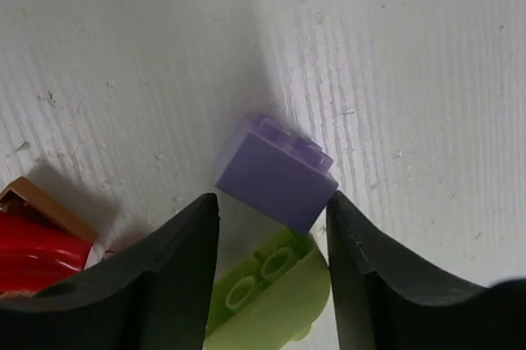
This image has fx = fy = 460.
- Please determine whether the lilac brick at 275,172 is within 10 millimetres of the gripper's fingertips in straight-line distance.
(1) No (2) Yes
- 1
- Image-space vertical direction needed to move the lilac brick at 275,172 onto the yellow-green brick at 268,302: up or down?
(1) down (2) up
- 1
